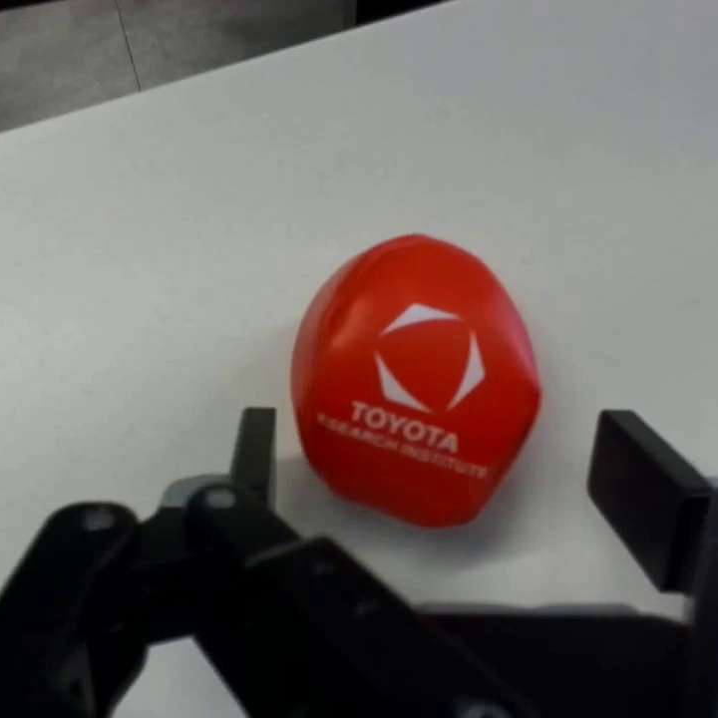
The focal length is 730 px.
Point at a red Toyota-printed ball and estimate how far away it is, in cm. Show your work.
Pixel: (415, 367)
Edges: (356, 501), (472, 256)
Size in pixels = √((472 − 356)² + (501 − 256)²) = 271 px
Actual size ≈ 5.1 cm
Depth = focal length × actual size / size in pixels = 730 × 5.1 / 271 = 13.7 cm
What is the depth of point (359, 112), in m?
0.18
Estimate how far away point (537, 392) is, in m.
0.13
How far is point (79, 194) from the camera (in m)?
0.18
